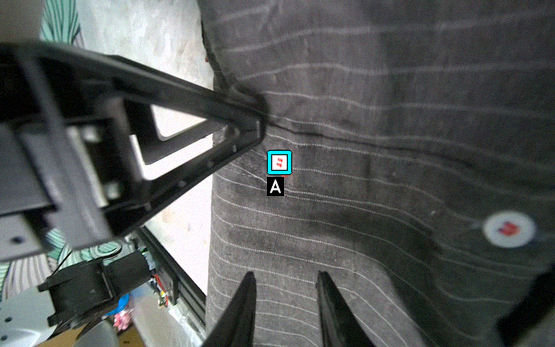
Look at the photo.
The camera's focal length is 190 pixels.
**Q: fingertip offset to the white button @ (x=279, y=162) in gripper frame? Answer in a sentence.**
Getting the fingertips onto the white button @ (x=279, y=162) requires moving 0.1 cm to the left, 3.9 cm up and 4.5 cm forward.

